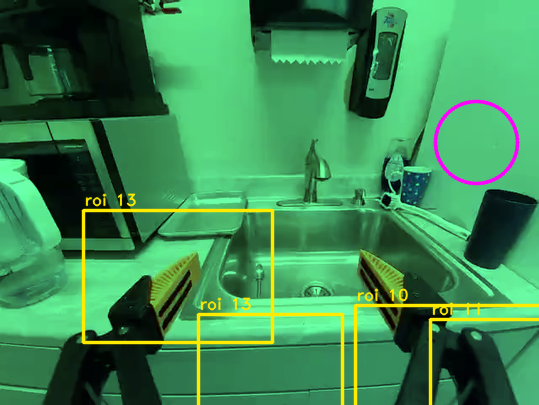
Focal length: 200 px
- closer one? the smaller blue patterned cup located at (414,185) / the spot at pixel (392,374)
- the spot at pixel (392,374)
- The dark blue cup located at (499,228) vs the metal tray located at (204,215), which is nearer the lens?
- the dark blue cup
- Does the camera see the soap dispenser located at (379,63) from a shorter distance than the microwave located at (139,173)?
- no
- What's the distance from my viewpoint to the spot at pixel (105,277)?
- 17.5 inches
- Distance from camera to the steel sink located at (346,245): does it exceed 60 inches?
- no
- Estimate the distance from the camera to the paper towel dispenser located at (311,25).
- 19.0 inches
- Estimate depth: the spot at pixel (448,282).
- 17.9 inches
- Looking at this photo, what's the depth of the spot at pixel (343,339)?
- 13.7 inches
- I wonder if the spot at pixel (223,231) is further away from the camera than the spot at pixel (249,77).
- no
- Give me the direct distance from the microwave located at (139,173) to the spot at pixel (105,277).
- 9.9 inches
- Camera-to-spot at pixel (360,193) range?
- 30.6 inches
